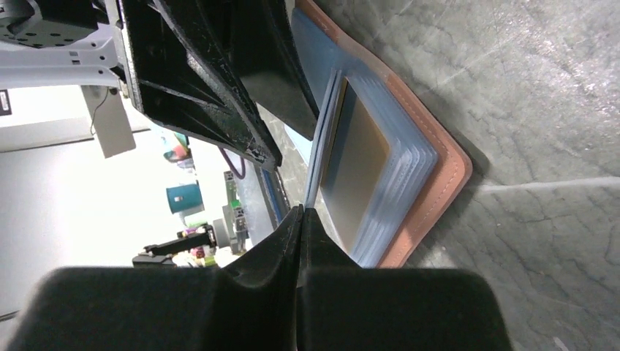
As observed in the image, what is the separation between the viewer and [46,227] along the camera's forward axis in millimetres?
2672

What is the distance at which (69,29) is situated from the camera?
222 millimetres

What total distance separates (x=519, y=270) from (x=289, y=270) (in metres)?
0.077

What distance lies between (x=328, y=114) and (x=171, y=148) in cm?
343.9

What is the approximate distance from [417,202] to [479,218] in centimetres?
2.5

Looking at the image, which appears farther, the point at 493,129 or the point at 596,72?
the point at 493,129

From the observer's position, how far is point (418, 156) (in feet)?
0.386

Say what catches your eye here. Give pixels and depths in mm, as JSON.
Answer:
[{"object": "card holder", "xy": [446, 172], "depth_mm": 115}, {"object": "white tag", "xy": [110, 121], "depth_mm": 998}]

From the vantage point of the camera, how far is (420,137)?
0.403ft

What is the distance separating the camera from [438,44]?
0.370ft

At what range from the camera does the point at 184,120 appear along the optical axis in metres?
0.175

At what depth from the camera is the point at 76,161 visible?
121.29 inches

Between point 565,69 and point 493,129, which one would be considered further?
point 493,129

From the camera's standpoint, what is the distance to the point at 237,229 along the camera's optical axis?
39.10 inches

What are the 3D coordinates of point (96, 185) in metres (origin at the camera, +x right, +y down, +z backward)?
(-2.061, 0.106, -2.959)

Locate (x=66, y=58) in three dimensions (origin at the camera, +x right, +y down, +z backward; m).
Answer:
(-0.310, -0.143, -0.390)

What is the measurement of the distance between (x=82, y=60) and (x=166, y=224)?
2709 mm

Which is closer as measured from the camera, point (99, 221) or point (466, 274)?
point (466, 274)
